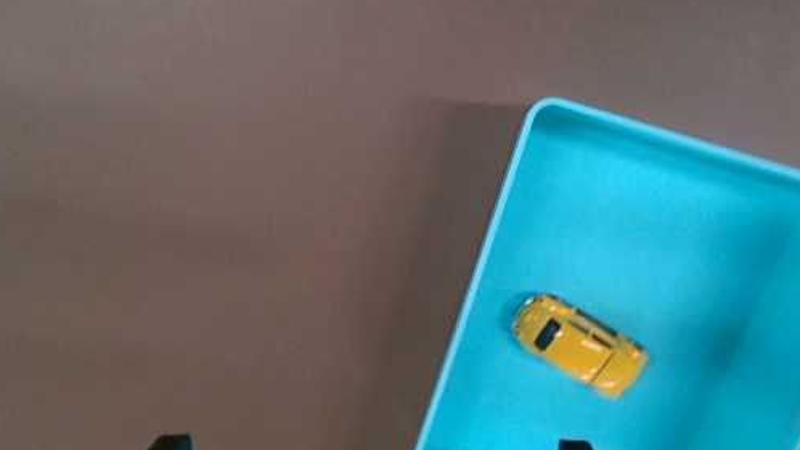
The yellow beetle car would end up on which side, right or left, if the picture were turned through 180°?
left

If you read the photo like a line of Hebrew text, does the yellow beetle car come before or after the middle?
before

